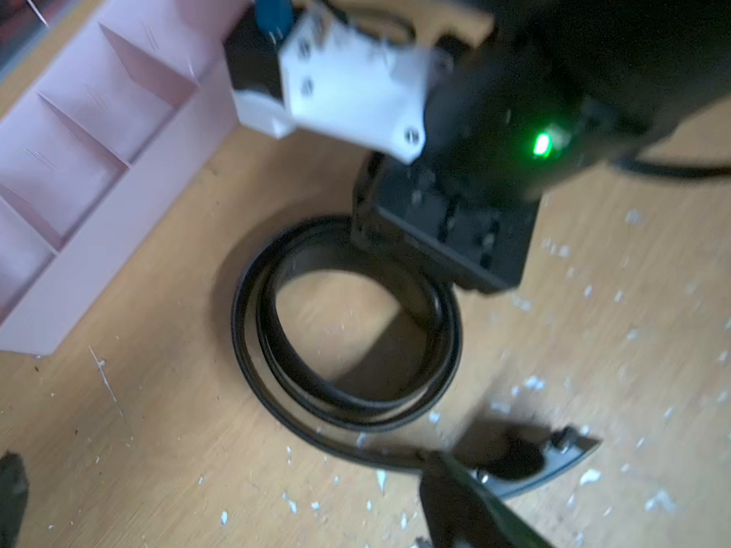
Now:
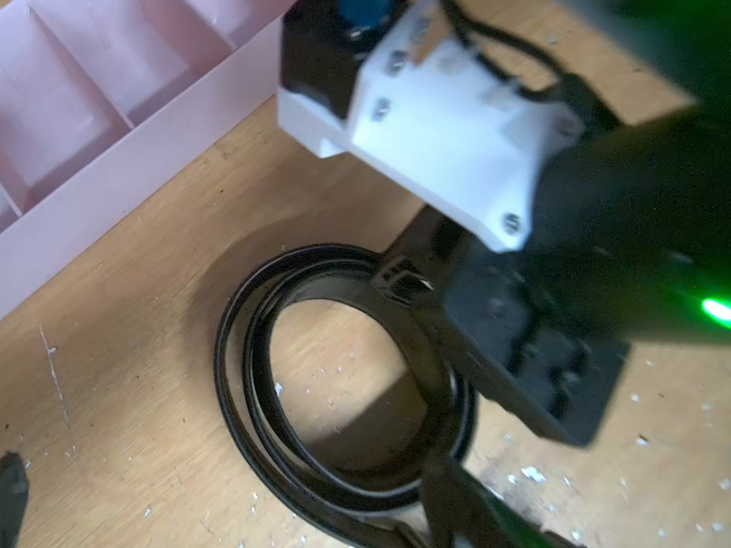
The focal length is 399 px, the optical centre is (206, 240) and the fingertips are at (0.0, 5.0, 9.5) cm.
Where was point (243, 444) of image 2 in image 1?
[266, 402]
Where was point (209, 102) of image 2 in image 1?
[191, 130]
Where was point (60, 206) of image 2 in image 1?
[87, 241]
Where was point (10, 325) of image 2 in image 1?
[66, 349]
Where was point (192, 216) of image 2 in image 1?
[197, 228]
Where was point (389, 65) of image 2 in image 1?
[300, 52]
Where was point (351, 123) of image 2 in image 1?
[286, 101]
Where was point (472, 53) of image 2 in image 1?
[352, 29]
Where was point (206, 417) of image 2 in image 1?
[237, 390]
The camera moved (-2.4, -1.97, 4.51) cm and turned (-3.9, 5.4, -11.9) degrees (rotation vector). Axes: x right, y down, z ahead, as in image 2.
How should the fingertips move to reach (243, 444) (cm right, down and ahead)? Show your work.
Same point in image 1: (266, 402)
Lens distortion: small
Without the rotation = (266, 402) rotated by (3.9, -5.4, 11.9) degrees = (196, 375)
Shift in y = 375 - 444 = -69 px
Pixels from centre = 375 - 240 = 135 px
Depth = (focal length * move down - pixels from centre * move ahead) / shift = (399 * (-1.97) - 135 * 4.51) / (-69) = (-786.03 - 608.85) / (-69) = -1394.88 / (-69) = 20.2 cm
Right of the camera ~ 1.9 cm
Down from the camera ~ 9.7 cm
From the fingertips = (right, down, depth) - fingertips = (1.9, 9.7, 20.2) - (0.0, 5.0, 9.5) = (1.9, 4.7, 10.7) cm
Between the fingers? no
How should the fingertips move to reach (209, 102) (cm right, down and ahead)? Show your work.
Same point in image 1: (191, 130)
Lens distortion: small, but non-square pixels can throw off triangulation
Depth ~ 23.4 cm
Right of the camera ~ 0.2 cm
Down from the camera ~ -7.6 cm
From the fingertips = (right, down, depth) - fingertips = (0.2, -7.6, 23.4) - (0.0, 5.0, 9.5) = (0.2, -12.6, 13.9) cm
Between the fingers? no
